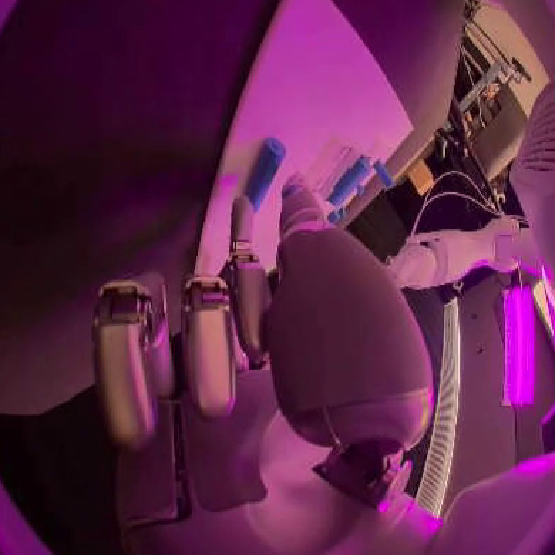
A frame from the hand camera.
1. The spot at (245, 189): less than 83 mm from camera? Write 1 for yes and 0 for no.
0
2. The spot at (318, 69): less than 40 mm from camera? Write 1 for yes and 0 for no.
0
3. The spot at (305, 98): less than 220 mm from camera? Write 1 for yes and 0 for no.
1
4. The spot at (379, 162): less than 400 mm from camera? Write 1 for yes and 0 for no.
1
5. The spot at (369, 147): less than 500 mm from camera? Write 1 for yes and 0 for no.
1
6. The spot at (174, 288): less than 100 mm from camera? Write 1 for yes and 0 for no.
0
